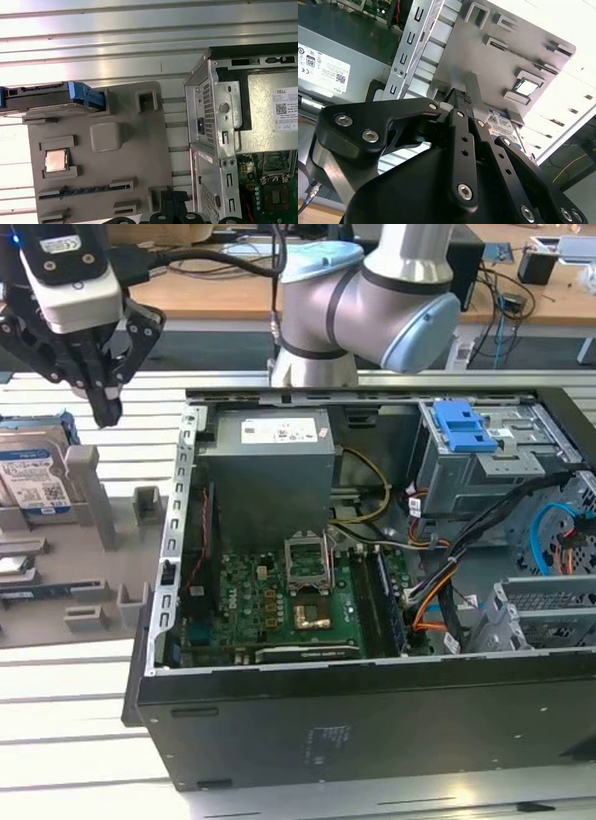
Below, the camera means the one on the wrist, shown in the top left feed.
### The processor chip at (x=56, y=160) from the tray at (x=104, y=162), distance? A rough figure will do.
roughly 0.07 meters

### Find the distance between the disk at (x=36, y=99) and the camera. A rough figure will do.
roughly 0.22 meters

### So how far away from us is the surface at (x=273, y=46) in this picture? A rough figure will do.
roughly 0.21 meters

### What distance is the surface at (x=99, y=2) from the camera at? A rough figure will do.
roughly 0.39 meters

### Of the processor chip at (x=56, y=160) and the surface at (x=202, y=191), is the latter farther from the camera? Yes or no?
no

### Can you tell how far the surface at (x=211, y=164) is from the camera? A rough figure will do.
roughly 0.23 meters

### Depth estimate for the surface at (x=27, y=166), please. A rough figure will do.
roughly 0.38 meters

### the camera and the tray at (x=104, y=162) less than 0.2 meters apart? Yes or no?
no

